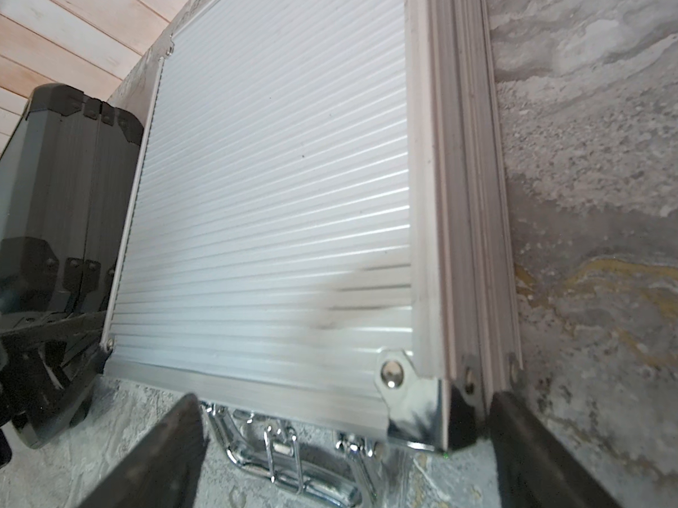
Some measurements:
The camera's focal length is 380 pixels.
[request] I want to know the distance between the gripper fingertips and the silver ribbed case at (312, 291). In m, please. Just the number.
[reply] 0.037
